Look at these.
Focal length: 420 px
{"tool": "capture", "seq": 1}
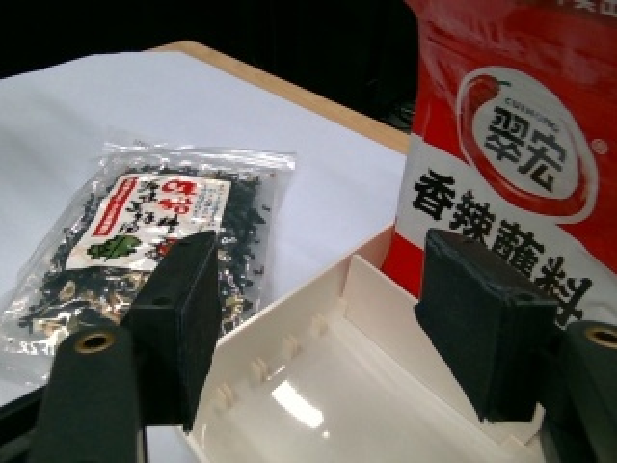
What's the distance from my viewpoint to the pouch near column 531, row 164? 18.4 centimetres
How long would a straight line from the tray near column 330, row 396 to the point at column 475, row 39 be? 20.0 centimetres
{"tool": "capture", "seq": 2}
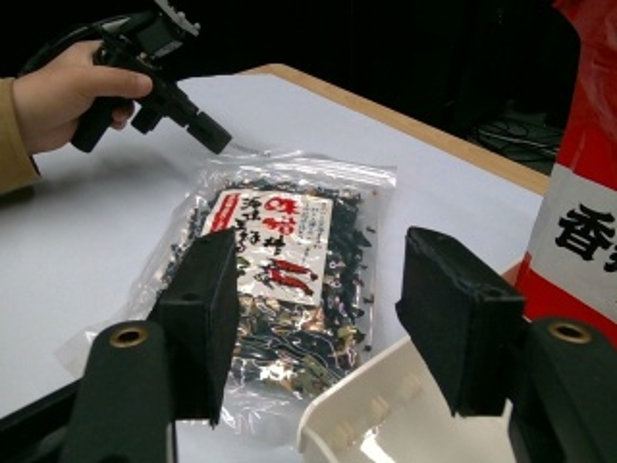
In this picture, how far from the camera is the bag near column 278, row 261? 30.4 centimetres
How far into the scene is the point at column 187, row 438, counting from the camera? 22.9 centimetres
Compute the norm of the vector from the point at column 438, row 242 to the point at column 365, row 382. 14.2 centimetres
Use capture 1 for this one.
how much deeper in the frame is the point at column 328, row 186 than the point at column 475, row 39 22.9 centimetres
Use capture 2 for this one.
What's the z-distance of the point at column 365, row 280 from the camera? 30.6 centimetres
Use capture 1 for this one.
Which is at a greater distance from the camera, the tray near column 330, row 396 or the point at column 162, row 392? The tray near column 330, row 396
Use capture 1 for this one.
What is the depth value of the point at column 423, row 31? 21.9 centimetres
